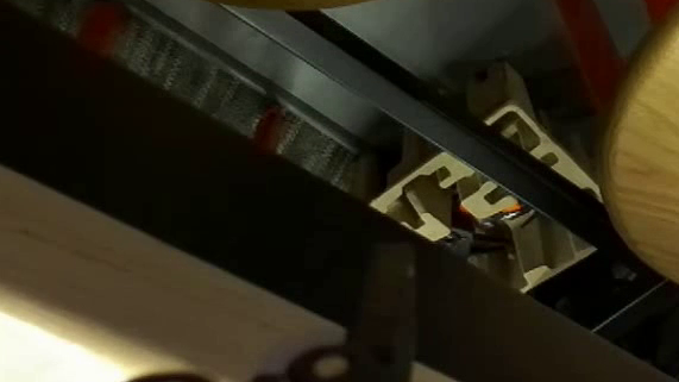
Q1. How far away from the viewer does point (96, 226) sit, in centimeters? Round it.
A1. about 23 centimeters

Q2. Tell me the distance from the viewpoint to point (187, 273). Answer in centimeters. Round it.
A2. about 24 centimeters

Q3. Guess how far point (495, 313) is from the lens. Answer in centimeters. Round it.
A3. about 31 centimeters

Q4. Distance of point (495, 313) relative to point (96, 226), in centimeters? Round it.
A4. about 15 centimeters

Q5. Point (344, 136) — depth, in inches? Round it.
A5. about 54 inches

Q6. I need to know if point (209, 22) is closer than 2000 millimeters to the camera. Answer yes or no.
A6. yes

